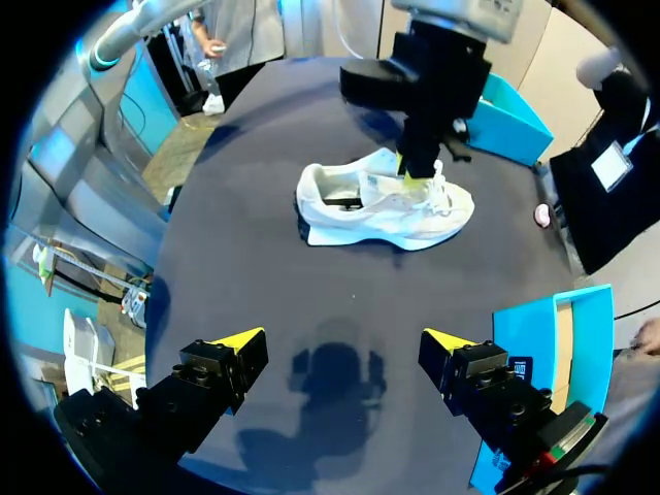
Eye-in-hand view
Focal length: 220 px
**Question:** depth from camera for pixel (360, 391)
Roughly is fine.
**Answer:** About 26cm.

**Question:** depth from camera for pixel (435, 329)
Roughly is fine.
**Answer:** About 30cm.

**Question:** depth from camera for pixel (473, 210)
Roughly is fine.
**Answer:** About 37cm.

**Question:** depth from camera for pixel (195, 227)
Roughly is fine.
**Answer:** About 35cm.

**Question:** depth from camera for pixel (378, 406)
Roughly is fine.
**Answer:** About 26cm.

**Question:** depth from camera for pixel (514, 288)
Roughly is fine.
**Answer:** About 32cm.

